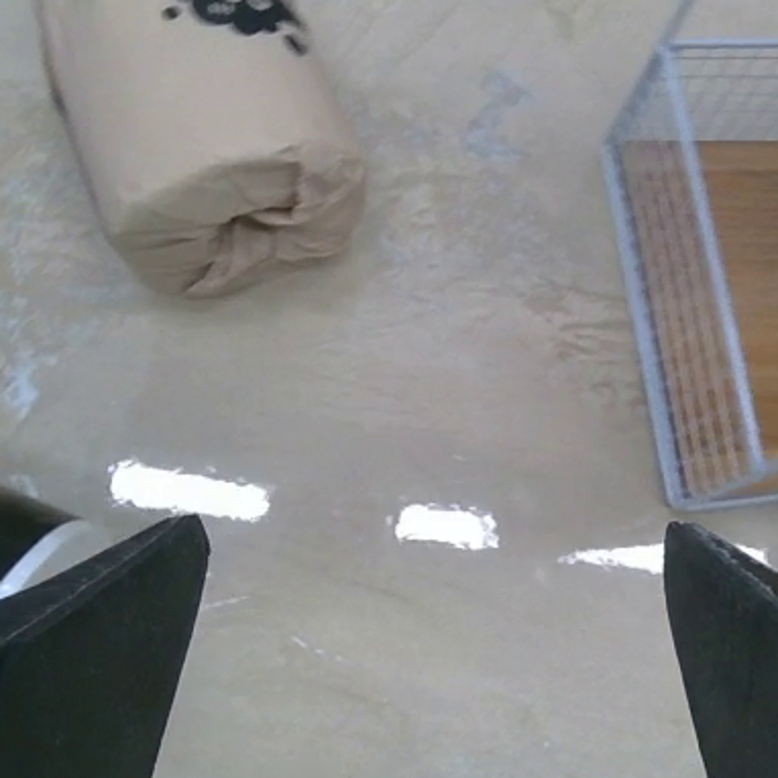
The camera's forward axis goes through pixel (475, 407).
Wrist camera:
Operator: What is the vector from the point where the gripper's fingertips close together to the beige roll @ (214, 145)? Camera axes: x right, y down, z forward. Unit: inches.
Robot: (-3.3, -4.6, 5.2)
